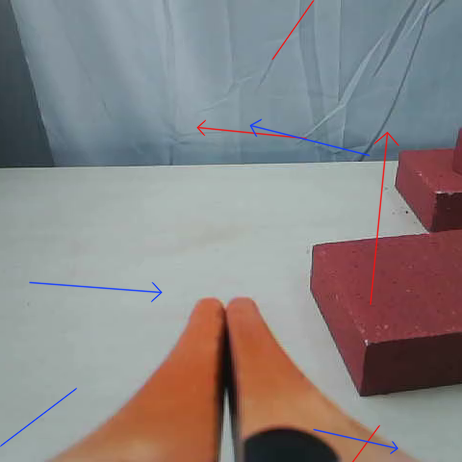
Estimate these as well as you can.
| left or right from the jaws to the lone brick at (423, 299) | right |
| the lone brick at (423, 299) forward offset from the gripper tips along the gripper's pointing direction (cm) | 19.4 |
